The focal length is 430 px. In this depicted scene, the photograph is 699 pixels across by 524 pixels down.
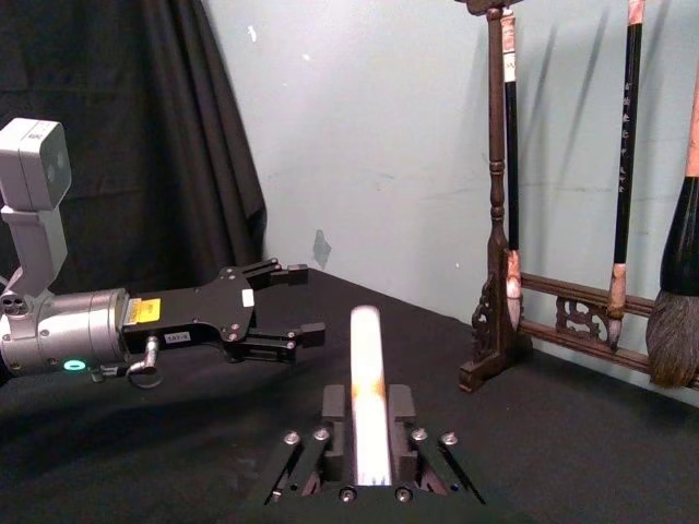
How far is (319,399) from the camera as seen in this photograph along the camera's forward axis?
16.63 inches

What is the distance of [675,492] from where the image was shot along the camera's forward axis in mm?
274

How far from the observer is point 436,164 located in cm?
52.1

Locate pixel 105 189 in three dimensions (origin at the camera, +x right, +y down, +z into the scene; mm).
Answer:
(-464, -141, 822)

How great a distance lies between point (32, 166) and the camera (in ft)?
0.744

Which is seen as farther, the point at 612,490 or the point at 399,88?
the point at 399,88

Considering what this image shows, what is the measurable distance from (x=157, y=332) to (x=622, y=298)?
1.107ft

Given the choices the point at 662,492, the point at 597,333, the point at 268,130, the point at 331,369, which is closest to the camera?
the point at 662,492

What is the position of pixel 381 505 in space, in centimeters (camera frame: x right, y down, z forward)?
(0.8, 5.7, 10.0)

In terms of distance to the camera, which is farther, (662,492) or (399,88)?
(399,88)

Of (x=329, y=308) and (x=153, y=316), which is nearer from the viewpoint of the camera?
(x=153, y=316)

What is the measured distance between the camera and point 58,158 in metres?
0.253

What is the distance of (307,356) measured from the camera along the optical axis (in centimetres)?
50.7

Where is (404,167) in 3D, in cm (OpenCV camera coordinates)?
(7.6, -12.5, 56.8)

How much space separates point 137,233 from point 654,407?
0.876 m

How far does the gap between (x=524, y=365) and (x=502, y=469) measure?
147 mm

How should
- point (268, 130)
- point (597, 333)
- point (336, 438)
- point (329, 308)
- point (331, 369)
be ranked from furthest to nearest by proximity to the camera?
point (268, 130) → point (329, 308) → point (331, 369) → point (597, 333) → point (336, 438)

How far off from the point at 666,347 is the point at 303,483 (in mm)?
268

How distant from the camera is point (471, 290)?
52.1 cm

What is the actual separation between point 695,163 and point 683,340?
0.108 metres

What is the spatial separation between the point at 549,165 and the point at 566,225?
5.8 centimetres

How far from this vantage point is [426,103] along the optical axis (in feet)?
1.668

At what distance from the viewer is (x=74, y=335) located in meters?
0.300
